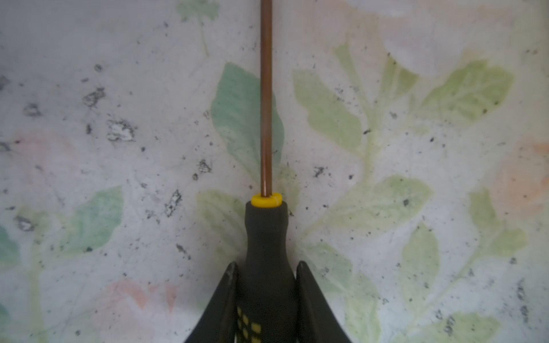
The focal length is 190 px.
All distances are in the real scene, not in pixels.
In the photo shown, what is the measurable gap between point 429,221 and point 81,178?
17.0 cm

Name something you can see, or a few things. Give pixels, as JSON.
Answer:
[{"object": "screwdriver", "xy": [266, 226]}]

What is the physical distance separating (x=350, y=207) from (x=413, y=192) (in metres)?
0.035

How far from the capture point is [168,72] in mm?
81

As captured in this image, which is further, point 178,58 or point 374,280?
point 374,280

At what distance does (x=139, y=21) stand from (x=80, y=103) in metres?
0.040

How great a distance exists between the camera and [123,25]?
7.7cm

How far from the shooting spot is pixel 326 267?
0.101 meters

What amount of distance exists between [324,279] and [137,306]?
0.303 feet

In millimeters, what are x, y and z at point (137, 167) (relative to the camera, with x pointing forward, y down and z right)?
(84, 1, -57)

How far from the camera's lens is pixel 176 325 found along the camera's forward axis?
0.313 ft

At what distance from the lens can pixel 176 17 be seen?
0.079 metres

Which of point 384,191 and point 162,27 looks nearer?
point 162,27

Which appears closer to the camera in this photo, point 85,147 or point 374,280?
point 85,147

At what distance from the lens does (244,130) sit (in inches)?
3.45

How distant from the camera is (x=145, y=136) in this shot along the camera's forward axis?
83mm

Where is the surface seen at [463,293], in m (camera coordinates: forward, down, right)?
(0.113, 0.069, 0.114)

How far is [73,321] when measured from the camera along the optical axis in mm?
88
